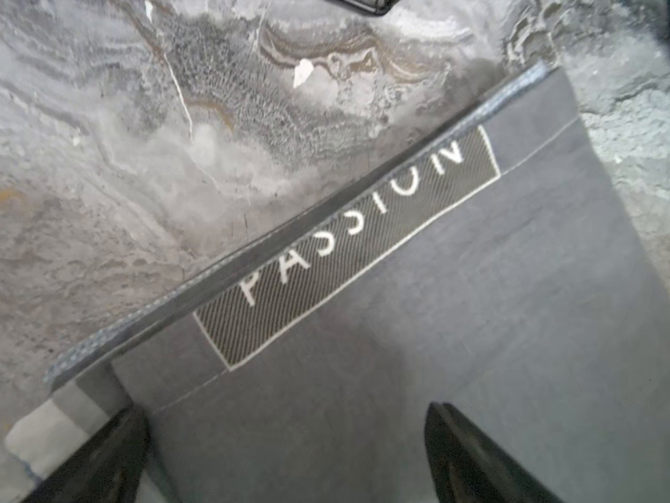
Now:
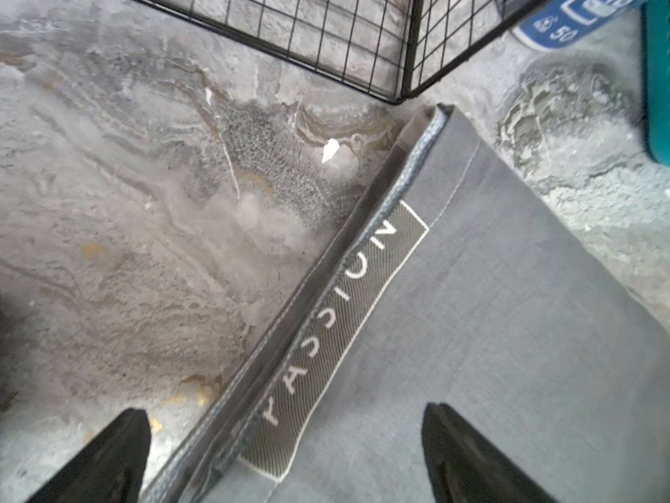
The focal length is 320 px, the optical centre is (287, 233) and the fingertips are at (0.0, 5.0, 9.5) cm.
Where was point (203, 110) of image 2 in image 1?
[143, 26]
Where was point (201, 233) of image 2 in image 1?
[145, 173]
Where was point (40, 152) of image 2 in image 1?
out of view
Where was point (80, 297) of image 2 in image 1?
out of view
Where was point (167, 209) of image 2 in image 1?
[101, 145]
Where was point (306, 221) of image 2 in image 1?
[277, 157]
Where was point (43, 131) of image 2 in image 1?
out of view
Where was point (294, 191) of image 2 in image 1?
[261, 121]
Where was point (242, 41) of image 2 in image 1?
out of view
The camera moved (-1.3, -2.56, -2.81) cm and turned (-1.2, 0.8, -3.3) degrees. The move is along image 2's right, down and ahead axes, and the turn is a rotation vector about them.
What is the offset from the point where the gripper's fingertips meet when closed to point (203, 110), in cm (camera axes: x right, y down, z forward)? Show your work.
Same point in image 1: (143, 26)
Lens distortion: small
With the camera's turn undone = (143, 26) rotated by (1.2, -0.8, 3.3) degrees = (148, 7)
Disparity in y = 7 − 110 = -103 px
Pixels from centre = 7 − 233 = -226 px
Depth = (focal length × move down − pixels from centre × move ahead) ÷ disparity = (320 × (-2.56) − (-226) × (-2.81)) ÷ (-103) = (-819.2 − 635.06) ÷ (-103) = -1454.26 ÷ (-103) = 14.1 cm
Right of the camera ≈ -3.7 cm
Down from the camera ≈ -5.1 cm
From the fingertips = (right, down, depth) − fingertips = (-3.7, -5.1, 14.1) − (0.0, 5.0, 9.5) = (-3.7, -10.1, 4.6) cm
Would the fingertips close on that exact spot? no
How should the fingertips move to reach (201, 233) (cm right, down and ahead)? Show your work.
Same point in image 1: (145, 173)
Lens distortion: small
With the camera's turn undone = (145, 173) rotated by (1.2, -0.8, 3.3) degrees = (143, 157)
Disparity in y = 157 − 233 = -76 px
Pixels from centre = 157 − 233 = -76 px
Depth = (focal length × move down − pixels from centre × move ahead) ÷ disparity = (320 × (-2.56) − (-76) × (-2.81)) ÷ (-76) = (-819.2 − 213.56) ÷ (-76) = -1032.76 ÷ (-76) = 13.6 cm
Right of the camera = (x − centre x) × depth ÷ focal length = (201 − 287) × 13.6 ÷ 320 = -3.7 cm
Down from the camera = (y − centre y) × depth ÷ focal length = (233 − 233) × 13.6 ÷ 320 = 0.0 cm
From the fingertips = (right, down, depth) − fingertips = (-3.7, 0.0, 13.6) − (0.0, 5.0, 9.5) = (-3.7, -5.0, 4.1) cm
Would the fingertips close on that exact spot? no
